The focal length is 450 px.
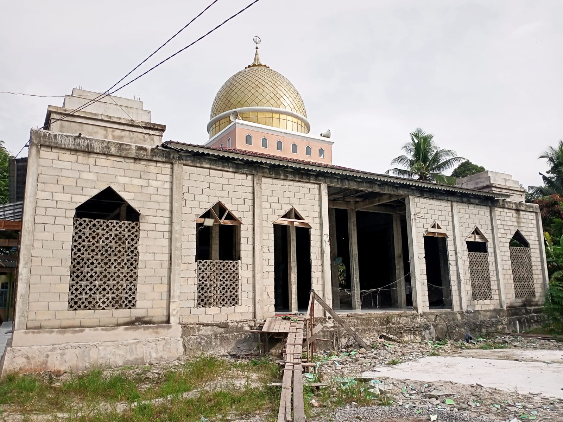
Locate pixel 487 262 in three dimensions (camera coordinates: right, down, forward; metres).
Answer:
(6.56, 1.65, 14.44)

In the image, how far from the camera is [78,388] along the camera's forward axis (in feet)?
22.8

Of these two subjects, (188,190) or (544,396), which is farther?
(188,190)

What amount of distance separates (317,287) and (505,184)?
9603mm

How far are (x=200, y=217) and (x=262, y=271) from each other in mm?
2064

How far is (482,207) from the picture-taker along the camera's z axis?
1466 centimetres

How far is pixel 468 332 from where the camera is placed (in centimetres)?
1335

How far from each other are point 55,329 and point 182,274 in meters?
2.49

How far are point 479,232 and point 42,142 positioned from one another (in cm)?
1255

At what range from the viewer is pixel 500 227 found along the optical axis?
1508cm

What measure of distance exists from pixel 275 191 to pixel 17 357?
20.2 ft

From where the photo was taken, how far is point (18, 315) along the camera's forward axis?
7.78 meters

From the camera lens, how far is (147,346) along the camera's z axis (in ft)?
28.6

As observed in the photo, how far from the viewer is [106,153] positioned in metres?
8.98

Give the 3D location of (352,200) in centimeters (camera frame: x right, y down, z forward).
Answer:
(227, -33, 1448)

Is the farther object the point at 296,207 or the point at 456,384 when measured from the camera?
the point at 296,207

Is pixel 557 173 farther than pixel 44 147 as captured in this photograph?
Yes

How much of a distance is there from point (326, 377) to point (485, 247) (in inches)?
371

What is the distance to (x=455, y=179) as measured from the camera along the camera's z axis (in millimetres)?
30953

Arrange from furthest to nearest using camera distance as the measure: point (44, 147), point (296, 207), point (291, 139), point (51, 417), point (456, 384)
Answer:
point (291, 139) → point (296, 207) → point (44, 147) → point (456, 384) → point (51, 417)

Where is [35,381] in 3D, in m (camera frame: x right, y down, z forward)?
(-3.93, 2.71, 7.24)

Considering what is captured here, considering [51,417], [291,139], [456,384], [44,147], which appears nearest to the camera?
[51,417]

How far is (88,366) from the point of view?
8117mm
